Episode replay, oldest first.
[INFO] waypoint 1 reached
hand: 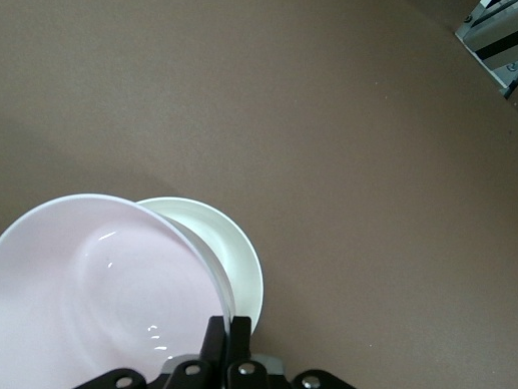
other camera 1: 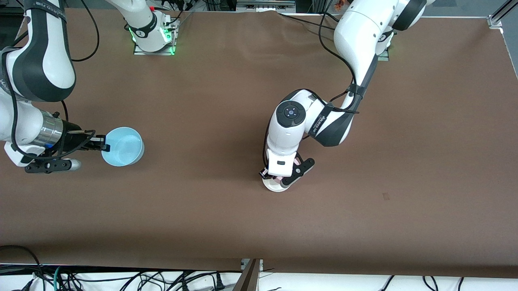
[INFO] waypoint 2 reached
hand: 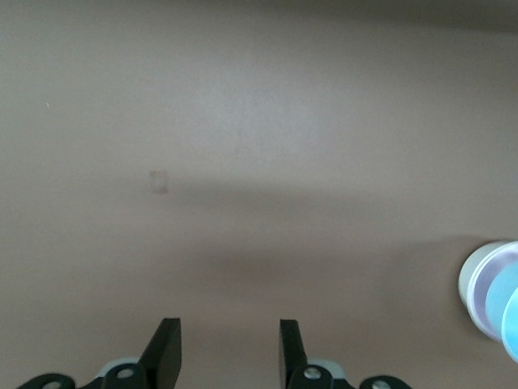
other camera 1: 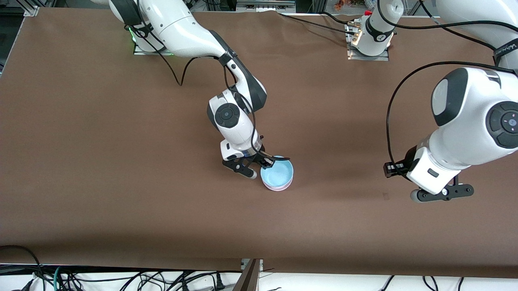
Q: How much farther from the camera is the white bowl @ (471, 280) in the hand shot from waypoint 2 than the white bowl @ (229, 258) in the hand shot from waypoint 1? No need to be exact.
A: 18 cm
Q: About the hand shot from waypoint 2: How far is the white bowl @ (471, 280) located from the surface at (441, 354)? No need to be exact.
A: About 11 cm
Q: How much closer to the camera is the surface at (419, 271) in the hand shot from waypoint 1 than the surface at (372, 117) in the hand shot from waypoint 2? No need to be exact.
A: 14 cm
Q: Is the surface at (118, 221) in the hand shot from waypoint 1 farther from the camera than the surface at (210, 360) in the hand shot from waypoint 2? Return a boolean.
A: False
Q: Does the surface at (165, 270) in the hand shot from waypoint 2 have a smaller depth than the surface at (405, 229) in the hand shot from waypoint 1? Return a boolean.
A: False
